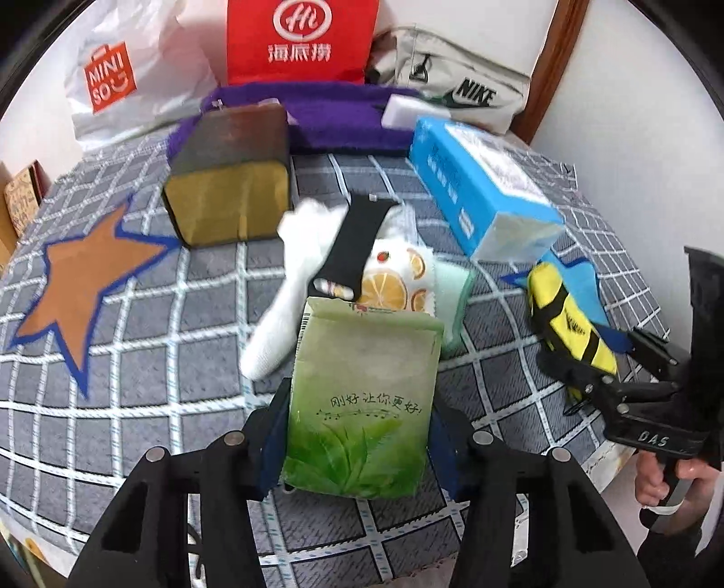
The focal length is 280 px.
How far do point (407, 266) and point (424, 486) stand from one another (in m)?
0.112

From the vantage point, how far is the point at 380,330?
9.6 cm

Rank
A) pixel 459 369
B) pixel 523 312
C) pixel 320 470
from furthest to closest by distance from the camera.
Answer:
1. pixel 523 312
2. pixel 459 369
3. pixel 320 470

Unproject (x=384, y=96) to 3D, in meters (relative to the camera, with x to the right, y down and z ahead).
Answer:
(0.044, -0.360, 0.352)

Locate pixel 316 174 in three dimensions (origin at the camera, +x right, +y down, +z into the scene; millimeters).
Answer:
(-38, -127, 227)

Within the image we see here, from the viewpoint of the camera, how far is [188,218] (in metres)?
0.145

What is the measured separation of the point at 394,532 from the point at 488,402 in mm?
90

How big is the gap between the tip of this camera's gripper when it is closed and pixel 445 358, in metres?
0.056

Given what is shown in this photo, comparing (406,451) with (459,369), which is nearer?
(406,451)

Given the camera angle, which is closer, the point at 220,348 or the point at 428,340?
the point at 428,340

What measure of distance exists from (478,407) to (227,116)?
274 mm

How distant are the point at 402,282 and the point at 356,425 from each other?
0.073 m

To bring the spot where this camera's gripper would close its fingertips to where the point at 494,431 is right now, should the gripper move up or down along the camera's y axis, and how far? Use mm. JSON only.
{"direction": "down", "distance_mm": 32}

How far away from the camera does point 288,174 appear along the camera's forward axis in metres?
0.141

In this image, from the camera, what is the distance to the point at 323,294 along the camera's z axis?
0.137 meters

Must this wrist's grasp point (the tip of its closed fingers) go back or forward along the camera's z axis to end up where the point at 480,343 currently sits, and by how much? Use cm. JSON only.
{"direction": "forward", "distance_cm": 3.2}

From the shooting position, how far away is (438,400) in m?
0.098

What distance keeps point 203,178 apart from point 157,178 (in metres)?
0.141

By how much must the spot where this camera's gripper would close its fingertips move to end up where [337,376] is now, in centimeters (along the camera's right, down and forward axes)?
(-0.7, -1.3, -3.7)

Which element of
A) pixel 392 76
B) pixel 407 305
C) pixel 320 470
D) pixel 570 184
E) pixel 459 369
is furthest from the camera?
pixel 570 184

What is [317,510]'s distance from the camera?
10.2 cm

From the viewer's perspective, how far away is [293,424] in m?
0.093

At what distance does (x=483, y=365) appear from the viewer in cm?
15.6

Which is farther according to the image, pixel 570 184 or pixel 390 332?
pixel 570 184

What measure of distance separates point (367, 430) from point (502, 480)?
0.163 ft

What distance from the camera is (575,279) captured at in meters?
0.220

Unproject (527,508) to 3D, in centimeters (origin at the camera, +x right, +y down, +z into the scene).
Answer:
(9.9, 11.3, 11.0)
